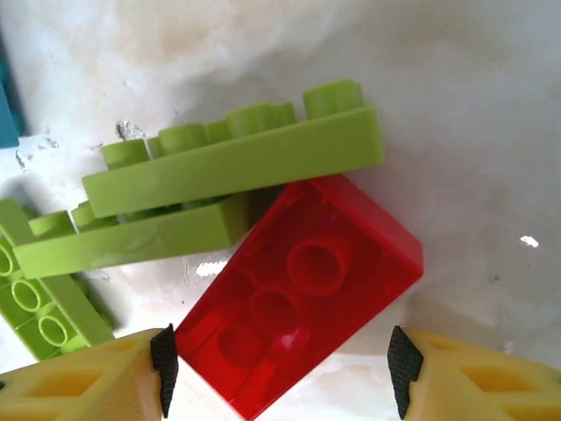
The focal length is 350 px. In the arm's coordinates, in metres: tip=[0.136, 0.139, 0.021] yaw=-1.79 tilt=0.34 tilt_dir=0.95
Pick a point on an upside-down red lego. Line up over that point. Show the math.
Upside-down red lego: pixel (298, 298)
Where the gripper would land: (282, 344)
Gap right in the image ≈ 0.006 m
Gap up in the image ≈ 0.019 m
Image right, in the arm's axes = (cos(yaw), sin(yaw)) = (cos(-1.79), sin(-1.79)) = (-0.217, -0.976)
Image up, in the arm's axes = (-sin(yaw), cos(yaw)) = (0.976, -0.217)
Move = gap right × image right + gap up × image up = 0.006 × (-0.217, -0.976) + 0.019 × (0.976, -0.217) = (0.017, -0.010) m
New position = tip + move = (0.136, 0.139) + (0.017, -0.010) = (0.153, 0.129) m
Length of the move = √(0.017² + (-0.010)²) = 0.01972 m
Lined up to begin with (within 0.02 m)? 0.01972 < 0.02, so yes
